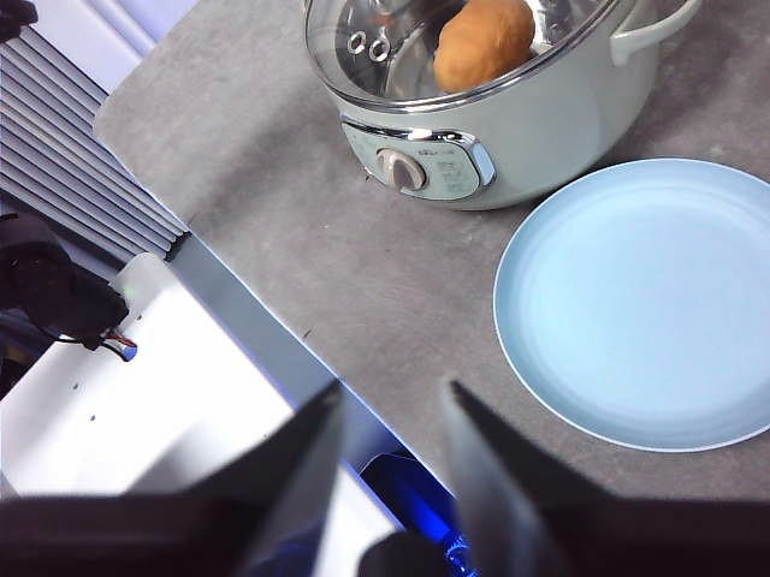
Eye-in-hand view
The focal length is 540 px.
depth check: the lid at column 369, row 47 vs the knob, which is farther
The lid

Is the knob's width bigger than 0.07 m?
No

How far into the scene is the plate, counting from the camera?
0.370 m

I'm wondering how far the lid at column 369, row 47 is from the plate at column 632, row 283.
0.282 m

